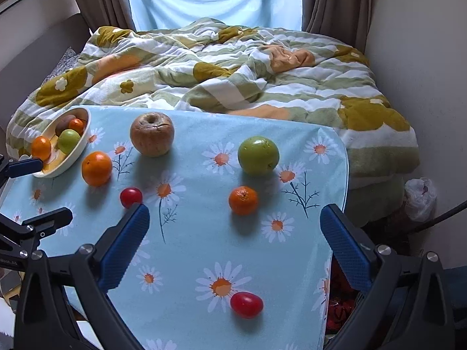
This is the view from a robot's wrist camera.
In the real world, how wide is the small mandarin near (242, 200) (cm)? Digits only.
3.5
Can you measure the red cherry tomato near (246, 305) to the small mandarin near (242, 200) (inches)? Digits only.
4.8
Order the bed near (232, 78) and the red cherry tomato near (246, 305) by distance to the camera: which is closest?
red cherry tomato
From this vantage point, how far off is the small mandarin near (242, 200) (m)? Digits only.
0.233
